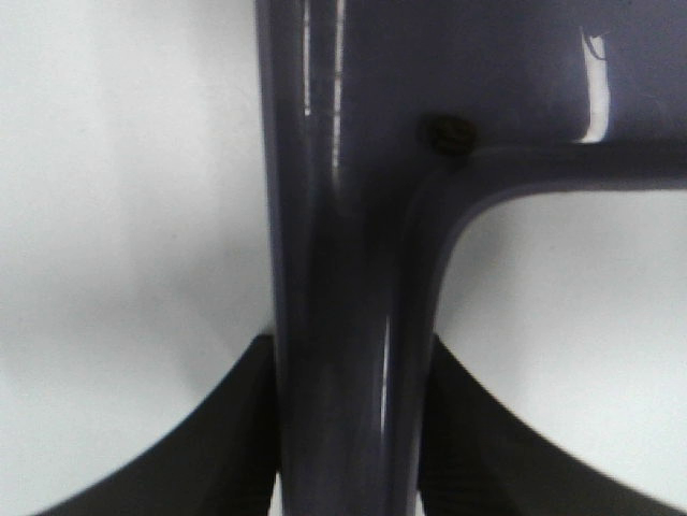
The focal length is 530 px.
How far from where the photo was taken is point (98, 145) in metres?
0.102

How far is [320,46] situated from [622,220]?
0.076 m

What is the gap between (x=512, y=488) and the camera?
2.52 inches

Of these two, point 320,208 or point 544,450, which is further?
point 320,208

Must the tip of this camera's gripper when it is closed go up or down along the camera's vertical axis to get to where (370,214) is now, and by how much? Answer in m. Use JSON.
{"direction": "up", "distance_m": 0.037}

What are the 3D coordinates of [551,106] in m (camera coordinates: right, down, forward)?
(0.048, -0.029, 0.122)

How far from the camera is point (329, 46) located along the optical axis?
0.367ft

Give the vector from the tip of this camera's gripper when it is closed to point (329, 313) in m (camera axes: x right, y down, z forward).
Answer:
(-0.003, -0.012, 0.010)

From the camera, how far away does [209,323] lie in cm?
12.0

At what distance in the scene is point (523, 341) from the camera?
12.9 centimetres

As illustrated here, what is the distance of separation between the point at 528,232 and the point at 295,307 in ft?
0.188

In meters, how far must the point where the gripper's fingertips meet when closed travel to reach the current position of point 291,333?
0.018

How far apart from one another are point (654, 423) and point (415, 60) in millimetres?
113

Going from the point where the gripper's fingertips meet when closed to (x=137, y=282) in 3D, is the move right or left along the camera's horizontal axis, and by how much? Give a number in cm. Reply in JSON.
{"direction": "left", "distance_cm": 4.4}

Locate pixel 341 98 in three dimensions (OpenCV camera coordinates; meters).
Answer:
(0.000, -0.030, 0.117)

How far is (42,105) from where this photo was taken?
9.9 cm

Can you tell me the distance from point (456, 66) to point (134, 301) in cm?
8.7

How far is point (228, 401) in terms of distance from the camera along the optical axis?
0.088 meters

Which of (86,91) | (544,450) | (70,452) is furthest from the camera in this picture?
(70,452)

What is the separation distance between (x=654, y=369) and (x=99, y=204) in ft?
0.448

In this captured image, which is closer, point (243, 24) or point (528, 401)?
point (243, 24)

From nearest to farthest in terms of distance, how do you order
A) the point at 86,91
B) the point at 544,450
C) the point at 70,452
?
the point at 544,450 < the point at 86,91 < the point at 70,452

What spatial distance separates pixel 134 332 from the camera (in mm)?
119

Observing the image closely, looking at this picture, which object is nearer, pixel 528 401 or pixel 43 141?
pixel 43 141

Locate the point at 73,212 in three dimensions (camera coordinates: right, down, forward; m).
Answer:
(-0.054, -0.004, 0.108)

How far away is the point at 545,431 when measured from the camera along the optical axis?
14.0 centimetres
